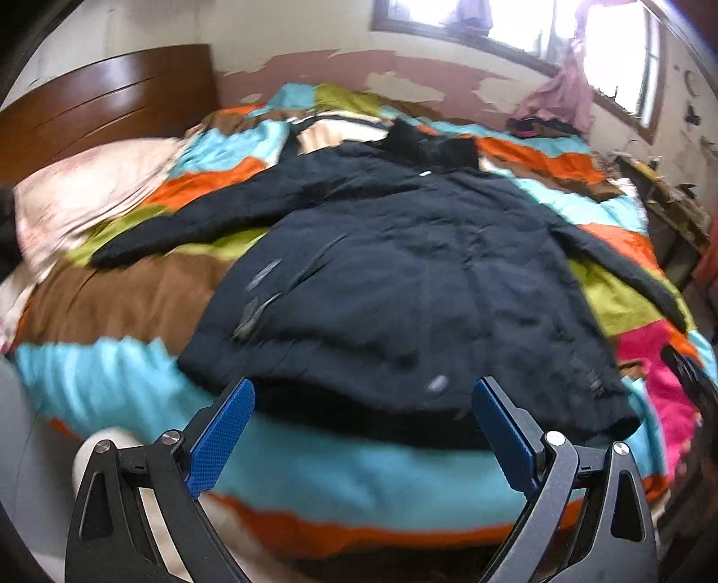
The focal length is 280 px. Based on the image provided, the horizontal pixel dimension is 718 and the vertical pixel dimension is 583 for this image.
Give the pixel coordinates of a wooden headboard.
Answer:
[103,112]

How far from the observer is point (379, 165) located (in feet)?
1.621

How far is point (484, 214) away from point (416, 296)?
0.786 feet

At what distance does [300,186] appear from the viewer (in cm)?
45.4

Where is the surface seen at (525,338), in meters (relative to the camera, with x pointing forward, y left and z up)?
(0.196, -0.137, -0.031)

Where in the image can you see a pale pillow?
(80, 197)

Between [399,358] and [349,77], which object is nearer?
[399,358]

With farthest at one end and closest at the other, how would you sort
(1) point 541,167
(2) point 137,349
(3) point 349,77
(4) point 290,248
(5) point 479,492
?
1. (3) point 349,77
2. (1) point 541,167
3. (4) point 290,248
4. (2) point 137,349
5. (5) point 479,492

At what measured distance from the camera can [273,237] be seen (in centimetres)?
31.7

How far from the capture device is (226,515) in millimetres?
135

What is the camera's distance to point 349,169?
18.33 inches

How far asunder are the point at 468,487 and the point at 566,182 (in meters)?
1.112

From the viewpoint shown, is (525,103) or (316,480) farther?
(525,103)

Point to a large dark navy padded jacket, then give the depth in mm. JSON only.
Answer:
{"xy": [404, 278], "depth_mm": 240}

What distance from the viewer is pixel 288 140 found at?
0.591m

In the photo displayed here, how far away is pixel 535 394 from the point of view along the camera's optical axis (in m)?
0.160

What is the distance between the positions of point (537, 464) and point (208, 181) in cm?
64.7

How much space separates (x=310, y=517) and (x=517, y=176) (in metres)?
0.920

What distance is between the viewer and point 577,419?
0.464 ft

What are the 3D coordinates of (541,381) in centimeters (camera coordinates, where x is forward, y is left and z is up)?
(16.8, -13.7, -6.1)
